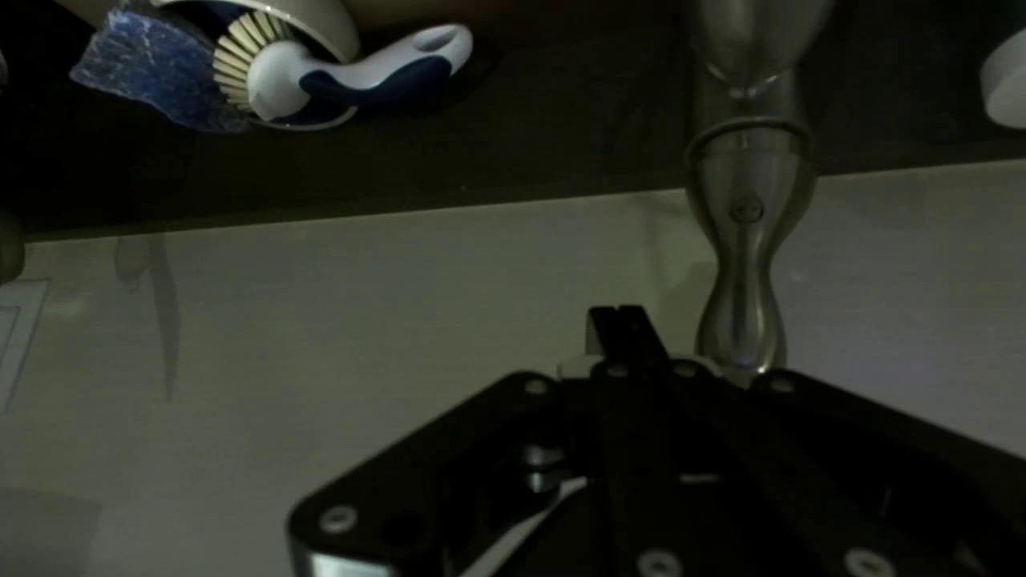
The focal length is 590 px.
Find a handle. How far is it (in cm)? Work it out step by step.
Position in the image: (411, 66)
Endpoints: (305, 91), (472, 50)
Span in the image = sqrt((472 - 305)^2 + (91 - 50)^2) = 172 px
True span ≈ 10.7 cm
Distance from the camera = focal length * true span / span in the image = 590 * 10.7 / 172 = 36.7 cm
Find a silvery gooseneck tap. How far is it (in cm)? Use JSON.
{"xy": [749, 167], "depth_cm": 22.0}
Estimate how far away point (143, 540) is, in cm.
41.4
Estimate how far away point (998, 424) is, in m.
0.28
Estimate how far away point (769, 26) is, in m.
0.12
